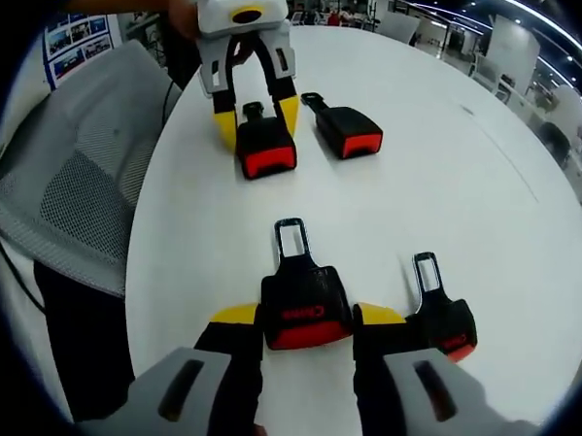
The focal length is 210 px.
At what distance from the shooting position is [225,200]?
0.176m

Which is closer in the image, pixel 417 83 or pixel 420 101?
pixel 420 101

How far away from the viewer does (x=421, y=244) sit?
0.480ft

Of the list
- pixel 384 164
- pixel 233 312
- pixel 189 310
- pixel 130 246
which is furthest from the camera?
pixel 384 164

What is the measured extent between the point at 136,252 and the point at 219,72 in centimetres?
18.3

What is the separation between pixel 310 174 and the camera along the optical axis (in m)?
0.189

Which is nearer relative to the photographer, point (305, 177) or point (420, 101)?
point (305, 177)

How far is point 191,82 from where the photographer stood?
36.7 cm

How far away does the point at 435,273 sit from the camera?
12.5 cm

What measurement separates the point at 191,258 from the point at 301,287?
0.090 m

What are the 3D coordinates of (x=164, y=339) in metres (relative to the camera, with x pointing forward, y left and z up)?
(0.110, 0.094, -0.088)

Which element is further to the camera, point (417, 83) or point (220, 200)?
point (417, 83)

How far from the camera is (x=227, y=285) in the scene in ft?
0.444

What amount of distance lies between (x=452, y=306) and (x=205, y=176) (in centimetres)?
24.0

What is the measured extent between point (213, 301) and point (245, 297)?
0.078ft

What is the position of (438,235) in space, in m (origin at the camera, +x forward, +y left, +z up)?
(0.149, -0.132, -0.016)

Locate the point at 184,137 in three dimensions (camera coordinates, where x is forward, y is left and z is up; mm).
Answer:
(239, 147, 110)

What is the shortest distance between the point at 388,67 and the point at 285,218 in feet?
1.652

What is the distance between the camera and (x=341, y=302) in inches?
4.25

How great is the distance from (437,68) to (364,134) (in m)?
0.717

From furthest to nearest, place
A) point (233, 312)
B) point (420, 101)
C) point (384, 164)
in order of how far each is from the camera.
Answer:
point (420, 101) > point (384, 164) > point (233, 312)

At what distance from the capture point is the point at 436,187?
0.589 feet

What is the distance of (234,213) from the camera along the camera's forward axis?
16.8 cm
